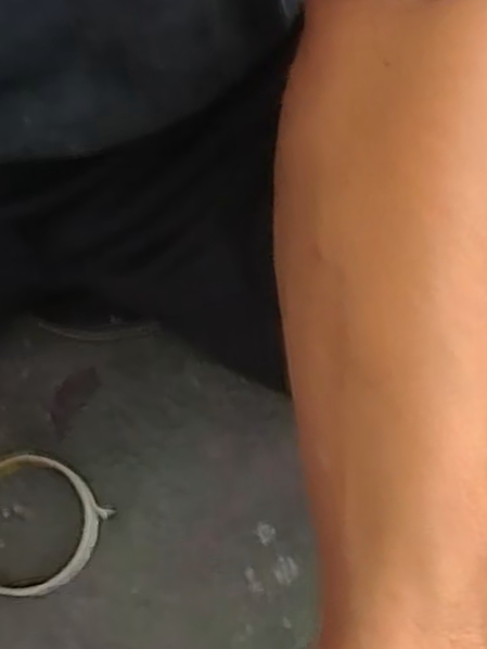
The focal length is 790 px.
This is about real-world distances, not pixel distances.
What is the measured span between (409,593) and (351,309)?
0.08 metres

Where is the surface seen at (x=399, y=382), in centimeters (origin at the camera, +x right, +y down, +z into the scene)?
(4.0, 1.5, 20.0)

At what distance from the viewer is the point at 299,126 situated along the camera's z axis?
0.866 ft

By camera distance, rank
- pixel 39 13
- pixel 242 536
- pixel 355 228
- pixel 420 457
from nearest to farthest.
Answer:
pixel 420 457
pixel 355 228
pixel 39 13
pixel 242 536

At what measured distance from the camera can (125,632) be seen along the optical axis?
45.7 centimetres

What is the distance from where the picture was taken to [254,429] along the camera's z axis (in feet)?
1.66

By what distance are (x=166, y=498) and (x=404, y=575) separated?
336mm

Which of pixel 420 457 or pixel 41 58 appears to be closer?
pixel 420 457

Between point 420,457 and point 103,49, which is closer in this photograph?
point 420,457

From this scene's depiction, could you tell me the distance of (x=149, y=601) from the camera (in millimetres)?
465

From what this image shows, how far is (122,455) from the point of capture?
50.6 cm

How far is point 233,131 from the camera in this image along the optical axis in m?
0.36

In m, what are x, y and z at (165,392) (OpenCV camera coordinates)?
(-0.050, 0.046, 0.519)

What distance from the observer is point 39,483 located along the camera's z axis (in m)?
0.50

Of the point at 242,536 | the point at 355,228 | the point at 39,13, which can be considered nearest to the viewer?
the point at 355,228

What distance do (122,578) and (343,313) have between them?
0.32 metres

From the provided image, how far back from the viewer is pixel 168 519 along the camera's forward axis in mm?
486

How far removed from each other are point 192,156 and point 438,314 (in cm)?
19.2

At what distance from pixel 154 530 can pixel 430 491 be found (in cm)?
33.4

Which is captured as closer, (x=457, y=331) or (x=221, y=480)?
(x=457, y=331)

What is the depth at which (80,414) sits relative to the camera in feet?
1.70

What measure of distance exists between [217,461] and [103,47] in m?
0.27

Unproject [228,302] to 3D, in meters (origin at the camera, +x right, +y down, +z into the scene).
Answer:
(-0.007, -0.010, 0.410)
